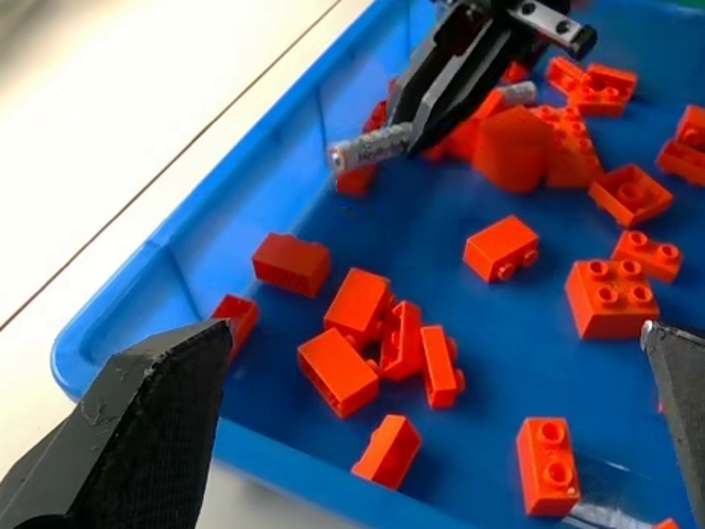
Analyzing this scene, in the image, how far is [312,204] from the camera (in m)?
0.31

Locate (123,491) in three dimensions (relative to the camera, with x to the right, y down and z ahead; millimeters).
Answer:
(-24, 24, 64)

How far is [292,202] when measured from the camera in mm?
301

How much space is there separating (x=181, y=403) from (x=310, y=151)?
238 millimetres

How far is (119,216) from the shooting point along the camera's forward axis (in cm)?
31.2

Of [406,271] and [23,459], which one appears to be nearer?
[23,459]

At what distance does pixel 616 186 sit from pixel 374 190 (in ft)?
0.41

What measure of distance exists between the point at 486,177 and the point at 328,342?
14.1 centimetres

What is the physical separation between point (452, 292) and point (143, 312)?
133 mm

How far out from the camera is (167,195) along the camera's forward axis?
0.32 metres

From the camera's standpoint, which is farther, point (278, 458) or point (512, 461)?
point (512, 461)

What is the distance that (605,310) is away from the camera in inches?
9.62

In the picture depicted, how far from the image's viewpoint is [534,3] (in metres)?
0.25

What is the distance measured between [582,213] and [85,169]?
0.881 ft

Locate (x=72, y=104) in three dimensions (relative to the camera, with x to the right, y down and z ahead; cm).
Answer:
(-17.3, -9.9, 38.4)

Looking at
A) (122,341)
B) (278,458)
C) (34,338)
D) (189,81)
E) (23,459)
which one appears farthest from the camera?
(189,81)

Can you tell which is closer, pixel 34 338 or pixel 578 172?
pixel 34 338

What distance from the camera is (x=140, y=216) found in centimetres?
31.1

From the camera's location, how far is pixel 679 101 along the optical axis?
13.77 inches

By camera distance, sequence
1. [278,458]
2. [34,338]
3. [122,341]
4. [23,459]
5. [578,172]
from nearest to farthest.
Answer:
[23,459]
[278,458]
[122,341]
[34,338]
[578,172]

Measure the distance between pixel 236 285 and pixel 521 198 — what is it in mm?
154

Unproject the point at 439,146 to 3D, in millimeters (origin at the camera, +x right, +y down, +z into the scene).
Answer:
(49, -65, 332)

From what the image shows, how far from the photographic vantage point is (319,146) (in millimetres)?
312
